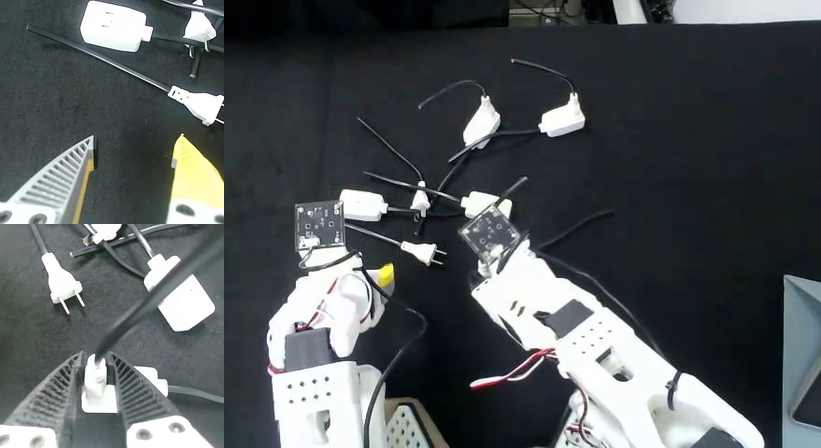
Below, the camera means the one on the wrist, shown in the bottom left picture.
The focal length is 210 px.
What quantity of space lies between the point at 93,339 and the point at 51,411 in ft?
0.26

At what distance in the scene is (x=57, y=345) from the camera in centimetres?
15.7

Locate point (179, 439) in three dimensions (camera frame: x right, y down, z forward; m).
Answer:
(0.023, 0.035, 0.073)

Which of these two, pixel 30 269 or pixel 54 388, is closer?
pixel 54 388

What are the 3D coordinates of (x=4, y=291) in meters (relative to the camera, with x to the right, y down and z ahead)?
(-0.083, -0.034, 0.164)

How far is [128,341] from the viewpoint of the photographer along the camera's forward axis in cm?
16.0

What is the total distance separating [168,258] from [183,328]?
0.07 meters

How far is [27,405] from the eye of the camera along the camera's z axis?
0.09 metres

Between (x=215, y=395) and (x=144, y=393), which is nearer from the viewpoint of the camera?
(x=144, y=393)

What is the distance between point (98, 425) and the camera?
0.480 feet

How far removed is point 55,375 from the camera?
0.11m

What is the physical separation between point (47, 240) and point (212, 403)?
0.18m

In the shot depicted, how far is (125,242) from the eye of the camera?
17.7 cm

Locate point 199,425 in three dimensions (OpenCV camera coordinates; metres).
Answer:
(0.061, 0.062, 0.150)

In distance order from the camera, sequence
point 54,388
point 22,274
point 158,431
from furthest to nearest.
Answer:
point 22,274 > point 54,388 > point 158,431

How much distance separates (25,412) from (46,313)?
0.09 metres

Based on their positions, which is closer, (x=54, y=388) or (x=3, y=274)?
(x=54, y=388)

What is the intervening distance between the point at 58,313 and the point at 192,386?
0.11 metres

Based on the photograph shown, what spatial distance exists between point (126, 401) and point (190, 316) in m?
0.08

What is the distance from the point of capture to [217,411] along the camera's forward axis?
15.2 centimetres

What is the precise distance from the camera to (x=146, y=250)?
0.531 ft

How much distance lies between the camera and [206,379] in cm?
15.6

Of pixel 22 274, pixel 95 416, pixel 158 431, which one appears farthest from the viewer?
pixel 22 274
